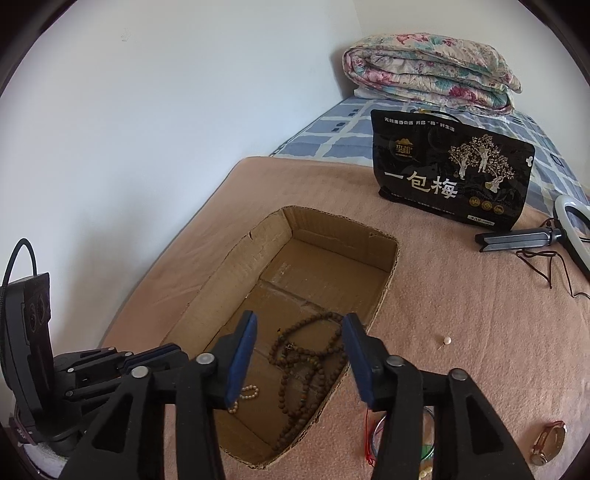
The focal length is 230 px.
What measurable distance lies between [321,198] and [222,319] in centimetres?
25.4

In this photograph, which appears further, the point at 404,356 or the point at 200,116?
the point at 200,116

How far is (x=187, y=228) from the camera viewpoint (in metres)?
0.435

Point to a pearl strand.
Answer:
[249, 393]

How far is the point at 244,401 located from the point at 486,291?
0.316m

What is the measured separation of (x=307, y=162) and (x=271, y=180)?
0.087m

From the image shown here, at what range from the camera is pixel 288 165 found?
468 mm

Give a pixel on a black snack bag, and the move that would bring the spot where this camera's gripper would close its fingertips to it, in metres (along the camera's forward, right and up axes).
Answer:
(450, 174), offset (0.111, 0.206, 0.147)

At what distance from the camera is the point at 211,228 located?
1.355 ft

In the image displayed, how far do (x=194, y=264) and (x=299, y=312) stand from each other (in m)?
0.214

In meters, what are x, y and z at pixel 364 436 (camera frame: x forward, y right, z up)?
(0.161, 0.065, -0.174)

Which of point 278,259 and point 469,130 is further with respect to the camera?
point 278,259

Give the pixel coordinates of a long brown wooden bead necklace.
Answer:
(306, 362)

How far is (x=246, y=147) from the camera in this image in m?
0.530

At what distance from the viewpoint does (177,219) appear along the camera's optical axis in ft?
1.435

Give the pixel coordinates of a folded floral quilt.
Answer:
[431,70]

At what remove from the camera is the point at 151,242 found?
1.310 ft

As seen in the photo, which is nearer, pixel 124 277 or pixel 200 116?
pixel 124 277

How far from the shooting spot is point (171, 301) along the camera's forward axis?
12.81 inches

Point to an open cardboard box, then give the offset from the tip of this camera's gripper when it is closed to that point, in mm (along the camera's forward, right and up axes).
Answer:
(229,266), offset (138, -83, 24)

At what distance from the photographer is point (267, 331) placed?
0.838ft

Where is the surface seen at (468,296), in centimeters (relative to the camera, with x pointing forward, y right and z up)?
(21.5, 20.9, -4.8)

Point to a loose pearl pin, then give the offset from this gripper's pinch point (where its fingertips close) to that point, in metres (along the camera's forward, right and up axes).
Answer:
(446,342), offset (0.063, 0.160, -0.055)
